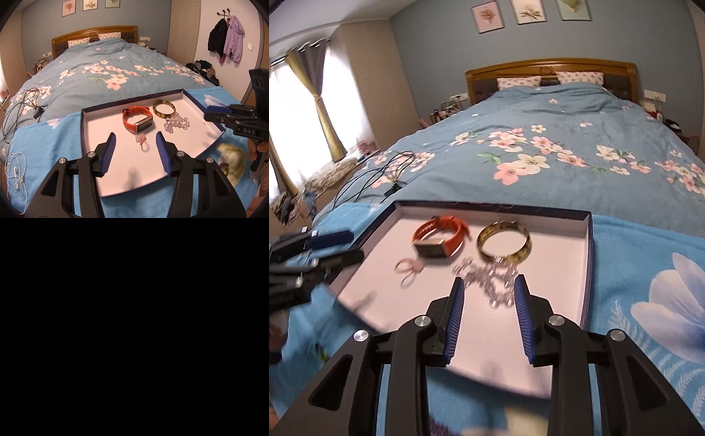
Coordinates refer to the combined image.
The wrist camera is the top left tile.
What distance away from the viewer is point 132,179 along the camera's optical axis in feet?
0.455

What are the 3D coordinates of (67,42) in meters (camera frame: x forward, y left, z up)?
(1.350, 1.306, 1.247)

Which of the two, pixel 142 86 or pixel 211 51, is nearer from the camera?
pixel 142 86

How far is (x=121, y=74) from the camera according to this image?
1.822ft

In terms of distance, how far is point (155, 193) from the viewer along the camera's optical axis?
12.0 centimetres

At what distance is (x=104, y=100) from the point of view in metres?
0.402

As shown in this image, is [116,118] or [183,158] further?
[116,118]

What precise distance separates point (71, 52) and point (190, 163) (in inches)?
71.70

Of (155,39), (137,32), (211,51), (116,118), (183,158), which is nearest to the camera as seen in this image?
(183,158)

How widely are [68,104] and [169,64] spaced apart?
2.911 ft

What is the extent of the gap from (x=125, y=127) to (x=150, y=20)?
248.3 centimetres

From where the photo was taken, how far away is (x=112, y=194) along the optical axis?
0.106 m

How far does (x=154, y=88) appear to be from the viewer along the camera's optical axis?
479 mm

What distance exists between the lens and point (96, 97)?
1.311 ft

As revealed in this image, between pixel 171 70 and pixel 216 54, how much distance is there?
1196 mm

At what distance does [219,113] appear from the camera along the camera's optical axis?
0.446ft

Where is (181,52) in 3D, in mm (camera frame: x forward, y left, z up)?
(1855, -992, 1217)
